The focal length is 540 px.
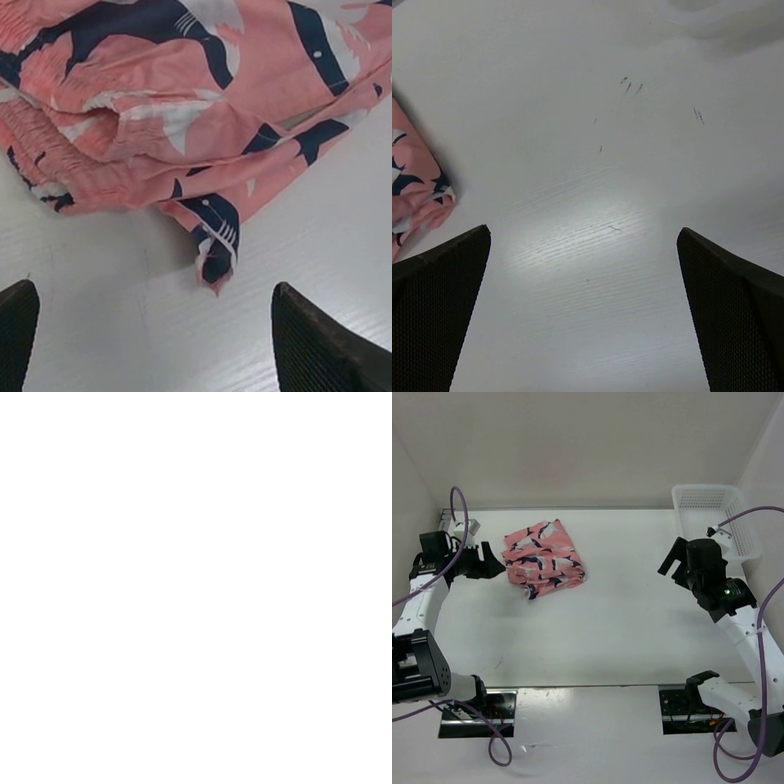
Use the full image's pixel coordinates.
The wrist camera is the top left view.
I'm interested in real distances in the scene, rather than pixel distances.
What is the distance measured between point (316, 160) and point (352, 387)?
0.977 feet

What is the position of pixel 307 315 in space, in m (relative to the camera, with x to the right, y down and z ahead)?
(0.024, 0.026, 0.116)

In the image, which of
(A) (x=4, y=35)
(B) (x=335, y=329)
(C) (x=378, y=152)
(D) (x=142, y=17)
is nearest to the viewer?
(B) (x=335, y=329)

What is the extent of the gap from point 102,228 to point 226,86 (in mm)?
104

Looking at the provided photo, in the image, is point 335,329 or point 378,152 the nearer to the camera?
point 335,329

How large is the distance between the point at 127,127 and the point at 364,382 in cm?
18.3

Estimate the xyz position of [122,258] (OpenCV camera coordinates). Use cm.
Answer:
(-4.2, 3.6, 30.6)

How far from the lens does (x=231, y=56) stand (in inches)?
11.76

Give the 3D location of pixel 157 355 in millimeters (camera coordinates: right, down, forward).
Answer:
(-22, 92, 308)

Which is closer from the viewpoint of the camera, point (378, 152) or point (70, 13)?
point (70, 13)

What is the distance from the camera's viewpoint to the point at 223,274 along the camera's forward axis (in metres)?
0.291

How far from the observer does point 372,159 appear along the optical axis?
15.25 inches

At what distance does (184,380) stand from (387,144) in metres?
0.219

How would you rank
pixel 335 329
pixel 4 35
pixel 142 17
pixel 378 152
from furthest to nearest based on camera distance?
pixel 378 152 → pixel 142 17 → pixel 4 35 → pixel 335 329

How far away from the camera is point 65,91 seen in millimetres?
268

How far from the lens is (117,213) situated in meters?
0.308

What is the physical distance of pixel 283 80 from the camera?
298 mm

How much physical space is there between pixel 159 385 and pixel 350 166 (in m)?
0.195

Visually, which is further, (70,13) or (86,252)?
(86,252)

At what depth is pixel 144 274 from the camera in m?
0.311

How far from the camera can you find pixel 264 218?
0.347 metres

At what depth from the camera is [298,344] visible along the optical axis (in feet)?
0.371

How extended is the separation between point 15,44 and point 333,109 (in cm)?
16.3
